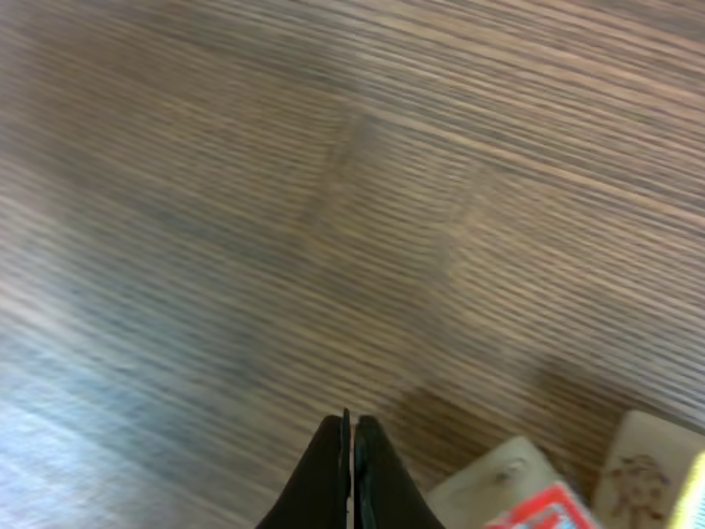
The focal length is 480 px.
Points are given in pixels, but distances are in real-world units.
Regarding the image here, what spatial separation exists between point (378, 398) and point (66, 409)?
0.091m

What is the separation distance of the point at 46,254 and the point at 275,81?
85mm

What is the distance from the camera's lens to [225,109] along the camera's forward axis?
0.450 feet

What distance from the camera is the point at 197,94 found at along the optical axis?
0.138 meters

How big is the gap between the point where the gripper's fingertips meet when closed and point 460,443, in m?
0.045

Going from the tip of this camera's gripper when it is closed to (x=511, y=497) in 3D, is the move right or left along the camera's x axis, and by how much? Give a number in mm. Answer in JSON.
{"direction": "right", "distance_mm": 35}

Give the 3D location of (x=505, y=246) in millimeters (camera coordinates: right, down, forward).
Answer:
(41, -5, 127)

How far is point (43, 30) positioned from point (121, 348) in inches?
3.96

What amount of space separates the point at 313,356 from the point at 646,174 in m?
0.101

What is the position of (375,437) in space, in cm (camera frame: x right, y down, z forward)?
(0.4, 2.9, 8.1)

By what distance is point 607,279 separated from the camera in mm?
125

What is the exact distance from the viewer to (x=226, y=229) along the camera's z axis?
5.34 inches

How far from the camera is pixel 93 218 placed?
0.140m

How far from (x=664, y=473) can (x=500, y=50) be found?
110mm

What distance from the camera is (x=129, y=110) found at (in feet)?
0.460

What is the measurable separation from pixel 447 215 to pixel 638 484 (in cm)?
7.7

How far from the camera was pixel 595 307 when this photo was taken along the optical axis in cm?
12.5

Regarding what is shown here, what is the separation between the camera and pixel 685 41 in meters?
0.125

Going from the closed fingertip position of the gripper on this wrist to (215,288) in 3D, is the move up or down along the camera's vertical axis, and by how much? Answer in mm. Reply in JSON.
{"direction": "up", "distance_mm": 28}

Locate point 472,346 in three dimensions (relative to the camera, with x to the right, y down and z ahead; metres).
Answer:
(0.032, 0.022, 0.127)

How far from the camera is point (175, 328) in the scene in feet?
0.446

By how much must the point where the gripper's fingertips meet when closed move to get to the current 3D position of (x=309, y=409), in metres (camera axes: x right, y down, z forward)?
(-0.011, 0.005, 0.036)
